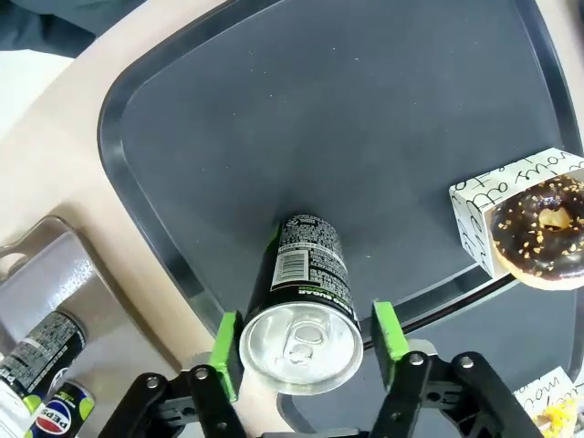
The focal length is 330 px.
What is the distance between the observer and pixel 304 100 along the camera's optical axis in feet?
0.66

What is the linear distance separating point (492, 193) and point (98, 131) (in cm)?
27.5

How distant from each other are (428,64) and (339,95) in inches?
2.51

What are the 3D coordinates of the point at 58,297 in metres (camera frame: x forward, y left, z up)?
(0.270, 0.235, -0.075)

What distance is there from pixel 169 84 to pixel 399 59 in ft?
0.50

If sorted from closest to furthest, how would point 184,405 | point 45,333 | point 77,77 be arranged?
point 184,405 → point 77,77 → point 45,333

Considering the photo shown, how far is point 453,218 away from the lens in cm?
22.4

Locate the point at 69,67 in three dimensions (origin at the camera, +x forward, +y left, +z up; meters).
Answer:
(0.199, 0.175, 0.123)

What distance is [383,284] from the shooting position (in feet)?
0.81

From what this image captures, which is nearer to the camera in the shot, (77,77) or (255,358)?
(255,358)

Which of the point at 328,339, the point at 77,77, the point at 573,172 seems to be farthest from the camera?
the point at 77,77

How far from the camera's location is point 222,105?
0.670 feet

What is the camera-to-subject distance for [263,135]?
21.0 cm

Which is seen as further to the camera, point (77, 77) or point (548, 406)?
point (548, 406)

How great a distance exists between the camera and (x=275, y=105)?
0.20m

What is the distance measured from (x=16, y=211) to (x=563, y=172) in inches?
17.97

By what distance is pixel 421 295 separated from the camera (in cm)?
24.8

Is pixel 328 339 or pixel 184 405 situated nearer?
pixel 184 405

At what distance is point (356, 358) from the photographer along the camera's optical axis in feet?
0.41

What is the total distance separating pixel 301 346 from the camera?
0.413 feet

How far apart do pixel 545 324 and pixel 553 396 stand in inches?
4.04

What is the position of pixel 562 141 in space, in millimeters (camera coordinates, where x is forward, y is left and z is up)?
(194, -215, 65)

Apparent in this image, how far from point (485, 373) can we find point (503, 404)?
0.61 inches
